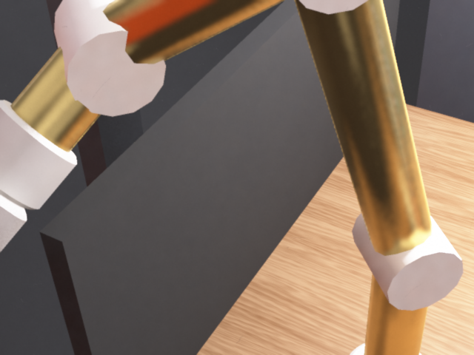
Range to the surface at (239, 123)? Report lengths in centimetres. No need to be exact. Number only.
72
In this picture, how far from the camera is the surface at (159, 24)? Report lengths in centimetres. No need to be exact. Number only.
48
How big is the depth gap between the surface at (23, 236) and the surface at (404, 236)? Report lengths in centimetres. No need to be exact. Number only.
162
depth check: the surface at (388, 279) vs the surface at (364, 40), which is farther
surface at (388, 279)
Judging from the image, how far is the surface at (159, 24) from the surface at (364, 40)? Report lengths in centimetres. No need to be exact. Number only.
12
What's the range from the camera to the surface at (404, 228)? Report lengths in centimetres. No need to be exact. Number only.
57
The surface at (404, 228) and the surface at (239, 123): distance? Report lengths in centimetres. No need to be exact. Number only.
21
